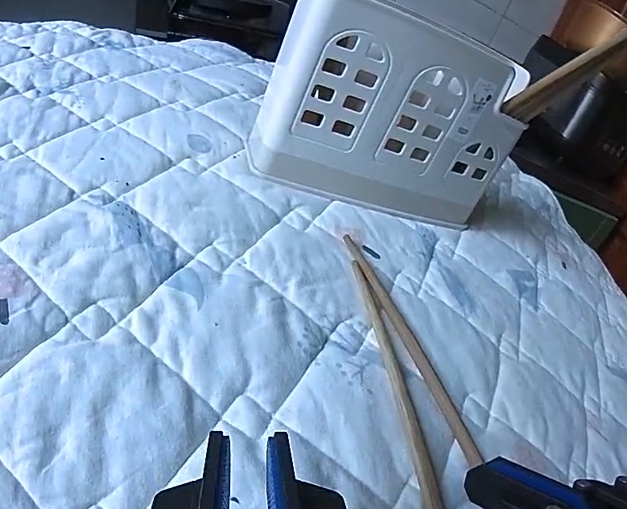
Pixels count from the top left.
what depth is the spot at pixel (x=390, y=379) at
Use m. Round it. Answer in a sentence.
From the lens, the spot at pixel (x=390, y=379) is about 0.24 metres away.

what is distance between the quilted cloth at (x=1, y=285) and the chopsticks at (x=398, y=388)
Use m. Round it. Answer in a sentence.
The Euclidean distance from the quilted cloth at (x=1, y=285) to the chopsticks at (x=398, y=388) measures 0.19 metres.

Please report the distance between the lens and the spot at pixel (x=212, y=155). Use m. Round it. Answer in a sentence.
Looking through the camera, the spot at pixel (x=212, y=155) is about 0.34 metres away.

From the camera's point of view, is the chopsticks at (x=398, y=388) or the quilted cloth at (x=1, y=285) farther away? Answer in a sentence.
In this photo, of the quilted cloth at (x=1, y=285) and the chopsticks at (x=398, y=388), the more distant one is the chopsticks.

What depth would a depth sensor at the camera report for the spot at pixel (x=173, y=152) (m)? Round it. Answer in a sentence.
The camera is separated from the spot at pixel (x=173, y=152) by 0.33 metres.

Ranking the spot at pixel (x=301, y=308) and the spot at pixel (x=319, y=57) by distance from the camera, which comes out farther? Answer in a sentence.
Looking at the spot at pixel (x=301, y=308) and the spot at pixel (x=319, y=57), the one further back is the spot at pixel (x=319, y=57).

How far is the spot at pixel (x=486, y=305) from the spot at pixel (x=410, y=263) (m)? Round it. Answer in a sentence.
As the crow flies, the spot at pixel (x=486, y=305) to the spot at pixel (x=410, y=263) is 0.06 metres.

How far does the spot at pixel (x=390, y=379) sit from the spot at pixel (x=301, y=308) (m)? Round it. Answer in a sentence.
From the spot at pixel (x=301, y=308) to the spot at pixel (x=390, y=379) it is 0.06 metres.

